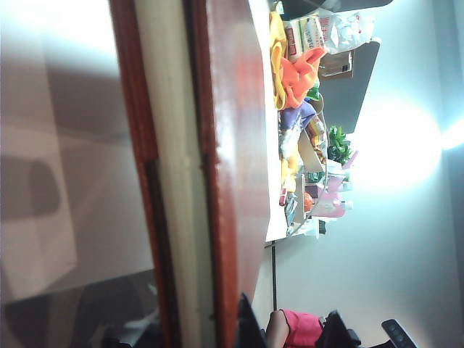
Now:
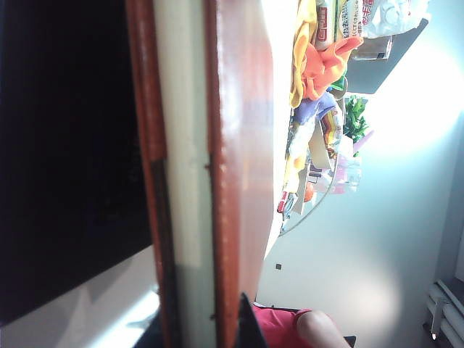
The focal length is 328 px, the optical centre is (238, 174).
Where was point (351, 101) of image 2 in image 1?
[332, 130]
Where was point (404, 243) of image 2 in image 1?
[421, 290]
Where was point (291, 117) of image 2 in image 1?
[279, 122]
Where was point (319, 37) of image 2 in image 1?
[290, 52]
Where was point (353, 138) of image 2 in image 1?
[340, 162]
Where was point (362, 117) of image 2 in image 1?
[345, 143]
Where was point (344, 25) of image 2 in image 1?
[309, 40]
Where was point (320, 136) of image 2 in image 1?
[307, 141]
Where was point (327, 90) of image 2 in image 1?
[305, 99]
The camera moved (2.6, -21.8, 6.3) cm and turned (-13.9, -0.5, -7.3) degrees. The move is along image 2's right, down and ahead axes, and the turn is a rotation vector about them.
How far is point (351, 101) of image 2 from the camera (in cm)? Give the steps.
Same point in image 1: (332, 130)
Lens distortion: small
Without the rotation = (332, 130) rotated by (13.9, 0.5, 7.3) degrees = (351, 58)
Disparity in y = 58 − 101 = -43 px
Pixels from centre = 58 − 174 = -116 px
Depth = (focal length × move down − pixels from centre × move ahead) / disparity = (328 × (-21.8) − (-116) × 6.3) / (-43) = (-7150.4 − (-730.8)) / (-43) = -6419.6 / (-43) = 149.3 cm
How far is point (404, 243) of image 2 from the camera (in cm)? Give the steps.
Same point in image 1: (421, 290)
Lens distortion: small
Without the rotation = (421, 290) rotated by (13.9, 0.5, 7.3) degrees = (403, 227)
Disparity in y = 227 − 243 = -16 px
Pixels from centre = 227 − 174 = 53 px
Depth = (focal length × move down − pixels from centre × move ahead) / disparity = (328 × (-21.8) − 53 × 6.3) / (-16) = (-7150.4 − 333.9) / (-16) = -7484.3 / (-16) = 467.8 cm
